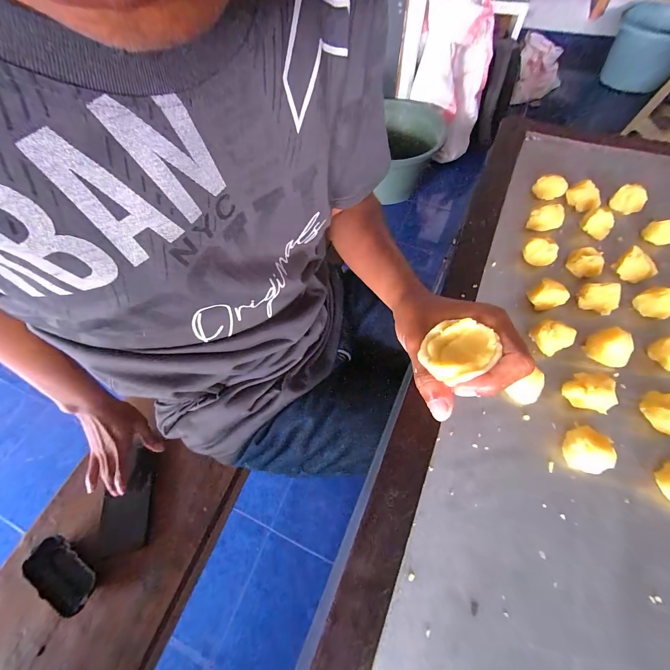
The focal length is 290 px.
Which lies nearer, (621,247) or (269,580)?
(621,247)

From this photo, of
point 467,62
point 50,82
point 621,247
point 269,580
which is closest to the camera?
point 50,82

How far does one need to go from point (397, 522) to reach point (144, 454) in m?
0.459

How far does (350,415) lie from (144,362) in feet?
0.729

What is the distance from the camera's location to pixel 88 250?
156 millimetres

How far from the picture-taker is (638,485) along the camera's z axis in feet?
0.735

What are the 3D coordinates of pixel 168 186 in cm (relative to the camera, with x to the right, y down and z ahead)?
(-9.1, -8.1, 15.6)

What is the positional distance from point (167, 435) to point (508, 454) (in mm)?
363

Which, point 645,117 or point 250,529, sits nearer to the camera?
point 250,529

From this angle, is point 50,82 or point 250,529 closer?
point 50,82

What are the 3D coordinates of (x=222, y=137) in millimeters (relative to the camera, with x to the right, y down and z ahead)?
(-63, -111, 162)

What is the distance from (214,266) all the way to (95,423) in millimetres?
376

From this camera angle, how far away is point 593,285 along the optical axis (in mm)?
287

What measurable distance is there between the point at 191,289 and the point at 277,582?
2.944ft

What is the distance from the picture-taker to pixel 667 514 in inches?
8.47

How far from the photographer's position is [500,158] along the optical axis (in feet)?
5.416

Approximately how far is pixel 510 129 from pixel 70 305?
2.172 meters

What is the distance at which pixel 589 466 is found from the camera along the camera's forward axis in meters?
0.223

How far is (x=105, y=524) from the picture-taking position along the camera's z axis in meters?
0.432

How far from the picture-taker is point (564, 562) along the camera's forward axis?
0.206 metres

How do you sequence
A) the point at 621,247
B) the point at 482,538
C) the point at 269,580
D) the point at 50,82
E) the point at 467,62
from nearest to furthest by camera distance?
the point at 50,82 < the point at 482,538 < the point at 621,247 < the point at 269,580 < the point at 467,62

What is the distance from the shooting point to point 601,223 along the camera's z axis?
0.335 metres

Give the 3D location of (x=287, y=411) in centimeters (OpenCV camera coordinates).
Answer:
(-5.6, 9.1, 34.0)
